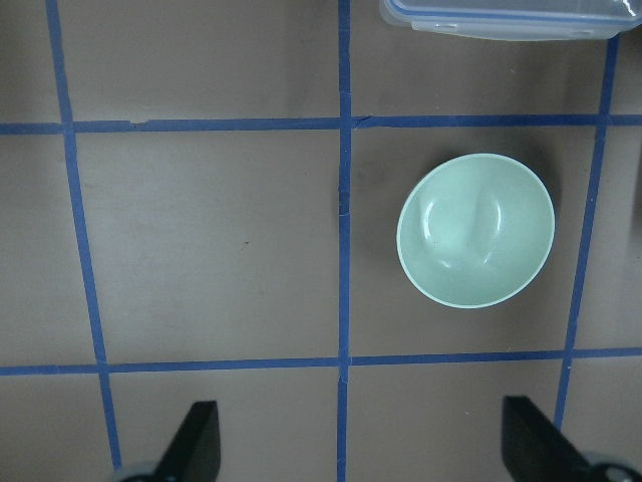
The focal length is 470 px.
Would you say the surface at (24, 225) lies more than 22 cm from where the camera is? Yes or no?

Yes

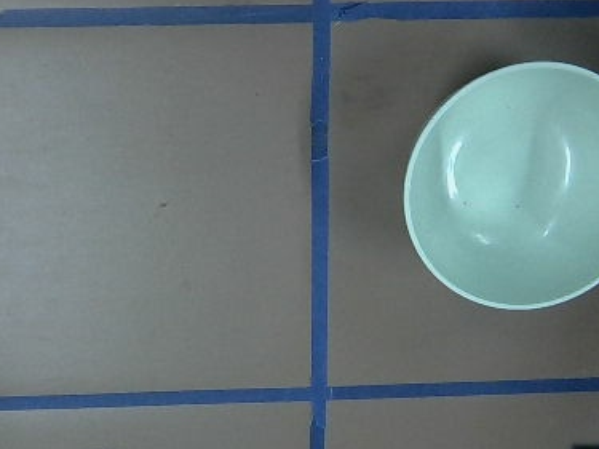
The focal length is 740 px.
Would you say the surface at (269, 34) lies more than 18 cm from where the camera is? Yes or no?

Yes

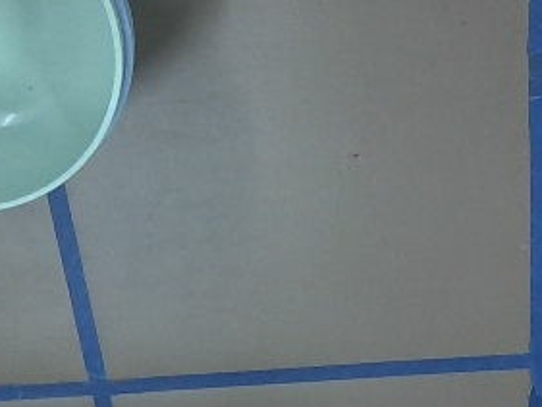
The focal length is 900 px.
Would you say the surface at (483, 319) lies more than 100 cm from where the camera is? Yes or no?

No

